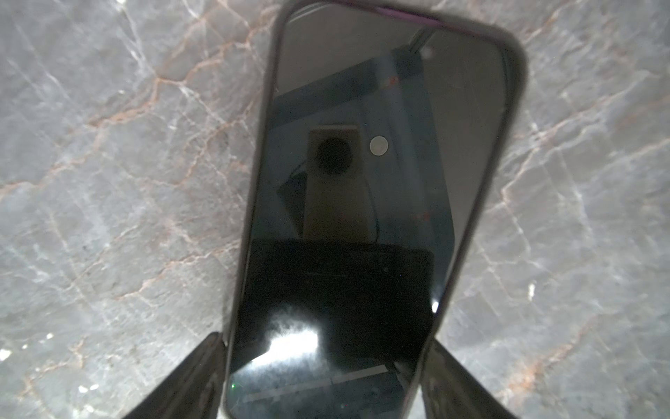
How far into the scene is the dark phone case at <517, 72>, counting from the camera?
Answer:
7.6 cm.
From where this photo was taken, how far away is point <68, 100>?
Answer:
8.3 cm.
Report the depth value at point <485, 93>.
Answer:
7.7 cm.
